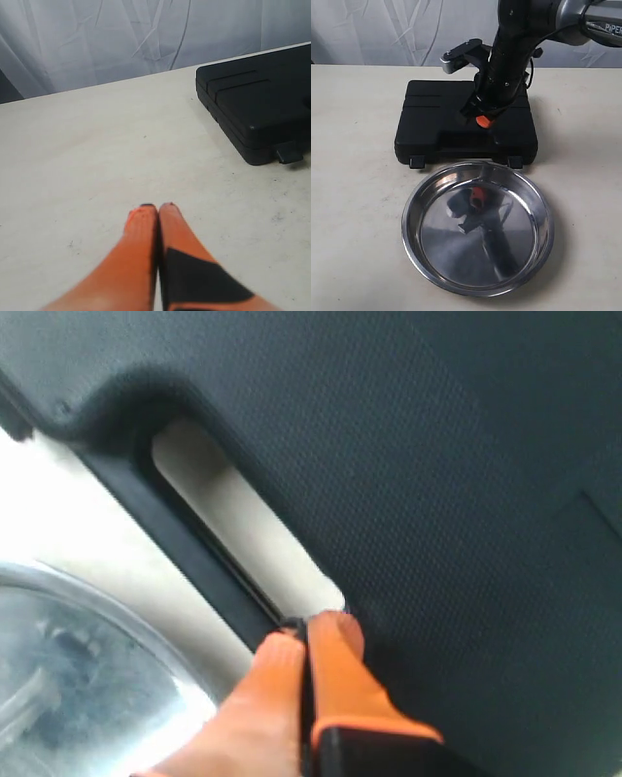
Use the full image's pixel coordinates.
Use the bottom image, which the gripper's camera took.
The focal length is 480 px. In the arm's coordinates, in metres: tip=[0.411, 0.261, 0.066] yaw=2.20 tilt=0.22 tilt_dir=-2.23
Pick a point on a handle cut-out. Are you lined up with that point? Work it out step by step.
Handle cut-out: at (243, 529)
Where the gripper would land: (316, 572)
Gap right in the picture ~ -0.031 m
Gap up in the picture ~ 0.018 m
Picture right, in the arm's axes = (cos(yaw), sin(yaw)) = (cos(2.20), sin(2.20)) = (-0.589, 0.808)
Picture up, in the arm's axes = (-sin(yaw), cos(yaw)) = (-0.808, -0.589)
Move = gap right * picture right + gap up * picture up = -0.031 * (-0.589, 0.808) + 0.018 * (-0.808, -0.589) = (0.004, -0.036) m
Goal = tip + move = (0.411, 0.261) + (0.004, -0.036) = (0.415, 0.225) m
Distance to move = sqrt(0.004**2 + (-0.036)**2) = 0.036 m
Lined up (within 0.02 m)? 0.036 >= 0.02, so no
